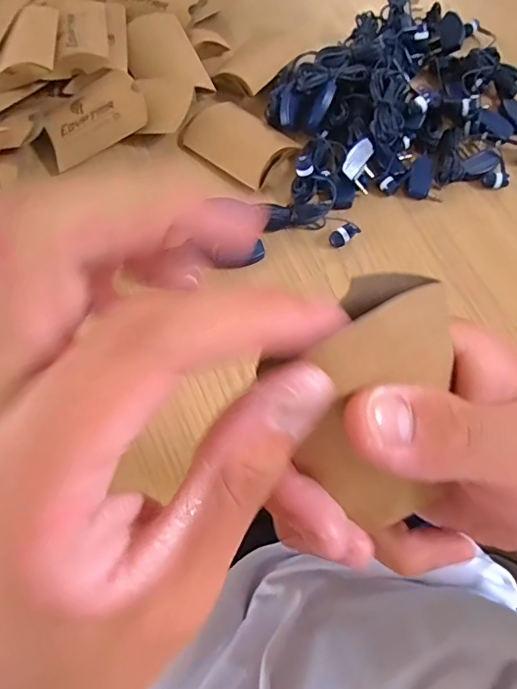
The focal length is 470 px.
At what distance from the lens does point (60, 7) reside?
395 millimetres

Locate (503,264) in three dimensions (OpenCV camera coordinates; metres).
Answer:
(0.181, -0.059, 0.350)

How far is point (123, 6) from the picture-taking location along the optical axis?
0.410 meters

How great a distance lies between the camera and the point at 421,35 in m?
0.385

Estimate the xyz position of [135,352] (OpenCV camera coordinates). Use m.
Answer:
(-0.023, 0.002, 0.090)

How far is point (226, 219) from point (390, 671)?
350 millimetres

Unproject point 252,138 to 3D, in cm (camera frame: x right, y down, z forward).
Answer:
(-0.5, -16.7, 38.4)

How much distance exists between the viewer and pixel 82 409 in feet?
0.290

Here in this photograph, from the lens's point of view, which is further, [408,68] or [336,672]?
[408,68]

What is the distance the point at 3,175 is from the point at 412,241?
0.308 metres

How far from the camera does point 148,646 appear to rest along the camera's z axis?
3.94 inches

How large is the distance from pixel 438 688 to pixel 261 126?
435 millimetres

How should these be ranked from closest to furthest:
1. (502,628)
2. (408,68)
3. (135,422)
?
(135,422)
(502,628)
(408,68)

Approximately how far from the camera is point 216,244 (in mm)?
347

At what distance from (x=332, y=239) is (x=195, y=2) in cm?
25.4

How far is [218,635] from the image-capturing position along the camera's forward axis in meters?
0.391

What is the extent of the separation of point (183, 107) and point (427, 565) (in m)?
0.362

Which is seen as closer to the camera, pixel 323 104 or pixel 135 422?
pixel 135 422

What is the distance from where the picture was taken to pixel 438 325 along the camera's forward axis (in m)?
0.128

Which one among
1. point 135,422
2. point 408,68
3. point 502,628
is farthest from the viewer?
point 408,68

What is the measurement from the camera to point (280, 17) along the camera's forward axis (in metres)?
0.451

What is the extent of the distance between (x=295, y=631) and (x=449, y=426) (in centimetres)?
32.8
